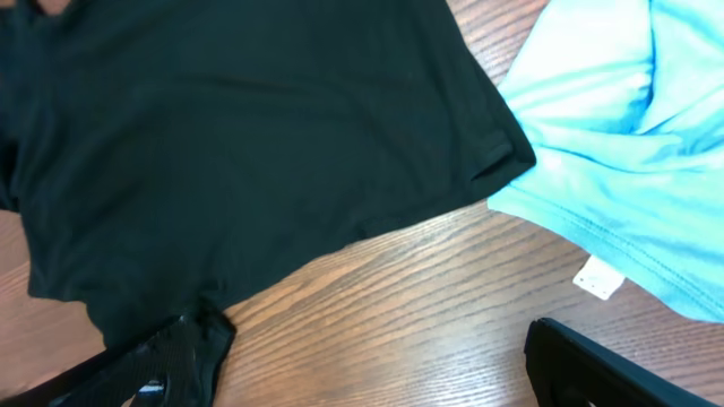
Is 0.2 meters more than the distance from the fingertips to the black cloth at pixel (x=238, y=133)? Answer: No
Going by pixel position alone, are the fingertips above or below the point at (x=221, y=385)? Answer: Above
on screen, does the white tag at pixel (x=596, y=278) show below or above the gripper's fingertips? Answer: Above
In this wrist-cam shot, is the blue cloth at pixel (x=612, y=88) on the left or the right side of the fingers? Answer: Right
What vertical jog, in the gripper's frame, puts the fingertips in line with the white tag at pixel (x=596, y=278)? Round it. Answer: Down by 10 centimeters
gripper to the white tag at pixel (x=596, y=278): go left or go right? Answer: Right
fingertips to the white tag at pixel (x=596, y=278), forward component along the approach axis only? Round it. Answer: 16 centimeters
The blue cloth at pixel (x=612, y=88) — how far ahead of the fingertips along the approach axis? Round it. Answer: 20 centimeters
